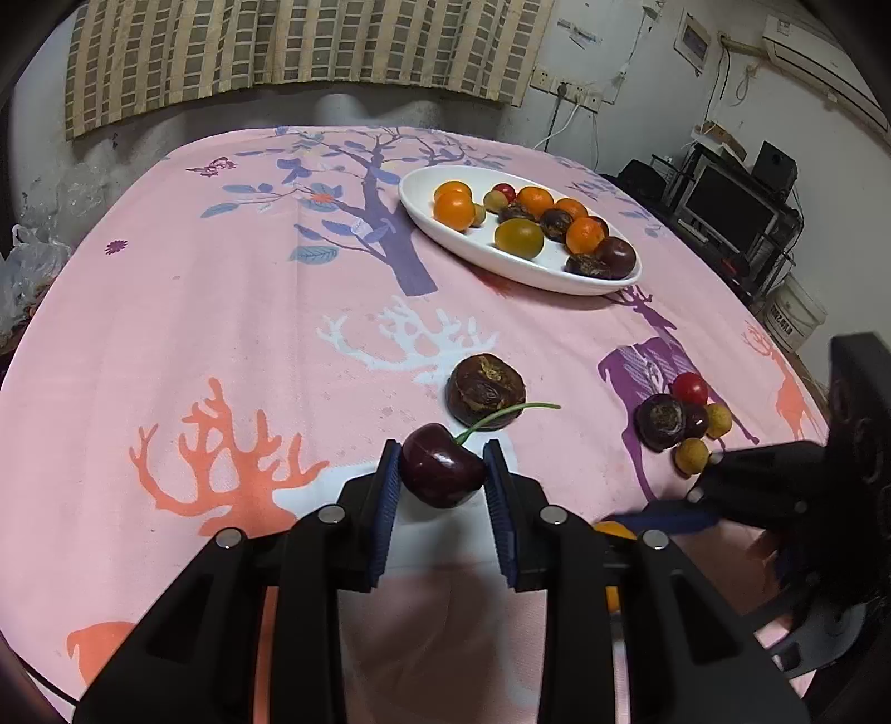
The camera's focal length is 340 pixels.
Q1. Which side should I shove the red cherry tomato at pixel (688, 385) from, right or left, so it slides out of the frame across the more distant side edge?
A1. right

Q2. From the camera's view, can you rule out the dark brown fruit at pixel (484, 385) being to the right of the red cherry tomato at pixel (688, 385)?
A2. yes

